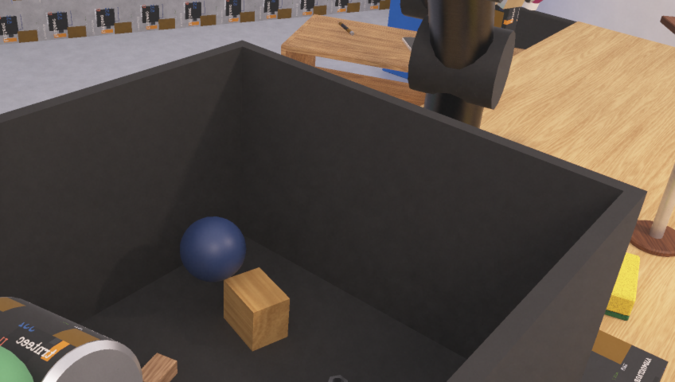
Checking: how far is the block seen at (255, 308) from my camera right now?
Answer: Around 25.1 in
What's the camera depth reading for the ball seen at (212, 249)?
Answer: Around 25.0 in
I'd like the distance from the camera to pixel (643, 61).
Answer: Around 56.6 in
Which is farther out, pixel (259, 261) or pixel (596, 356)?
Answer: Pixel (259, 261)
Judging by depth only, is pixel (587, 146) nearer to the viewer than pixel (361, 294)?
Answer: No
